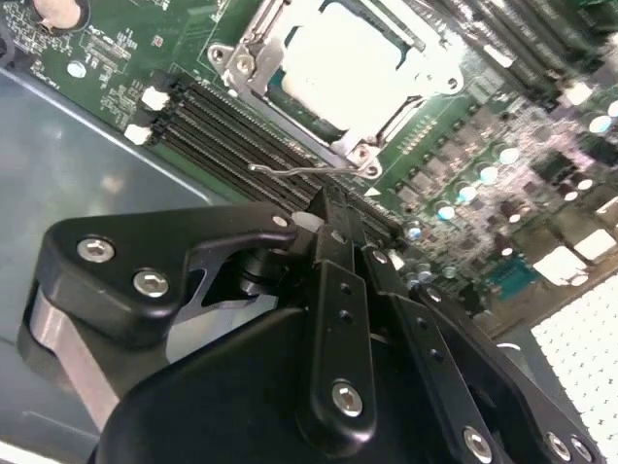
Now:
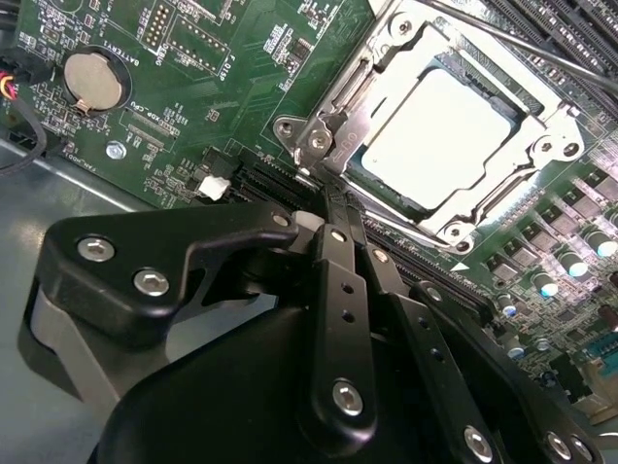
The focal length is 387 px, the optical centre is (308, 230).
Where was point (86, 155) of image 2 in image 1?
[51, 73]
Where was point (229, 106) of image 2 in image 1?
[171, 33]
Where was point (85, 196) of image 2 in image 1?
[47, 107]
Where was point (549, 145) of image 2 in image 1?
[434, 78]
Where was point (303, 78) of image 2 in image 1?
[231, 10]
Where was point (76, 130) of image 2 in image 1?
[42, 50]
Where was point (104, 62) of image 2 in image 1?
out of view
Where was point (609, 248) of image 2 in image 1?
[490, 173]
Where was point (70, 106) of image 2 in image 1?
[37, 26]
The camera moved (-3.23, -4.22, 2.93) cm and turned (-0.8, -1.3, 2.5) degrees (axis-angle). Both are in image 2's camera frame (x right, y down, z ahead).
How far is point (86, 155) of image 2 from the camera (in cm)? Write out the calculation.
Match in image 1: (51, 73)
Lens distortion: small
With the camera's turn undone = (51, 73) rotated by (0.8, 1.3, -2.5) degrees = (55, 80)
Disparity in y = 80 - 155 = -75 px
Pixels from centre = 80 - 230 = -150 px
Depth = (focal length * move down - pixels from centre * move ahead) / disparity = (387 * (-4.22) - (-150) * 2.93) / (-75) = (-1633.14 - (-439.5)) / (-75) = -1193.64 / (-75) = 15.9 cm
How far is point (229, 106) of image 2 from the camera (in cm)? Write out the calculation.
Match in image 1: (171, 33)
Lens distortion: small
With the camera's turn undone = (171, 33) rotated by (0.8, 1.3, -2.5) degrees = (171, 34)
Disparity in y = 34 - 106 = -72 px
Pixels from centre = 34 - 230 = -196 px
Depth = (focal length * move down - pixels from centre * move ahead) / disparity = (387 * (-4.22) - (-196) * 2.93) / (-72) = (-1633.14 - (-574.28)) / (-72) = -1058.86 / (-72) = 14.7 cm
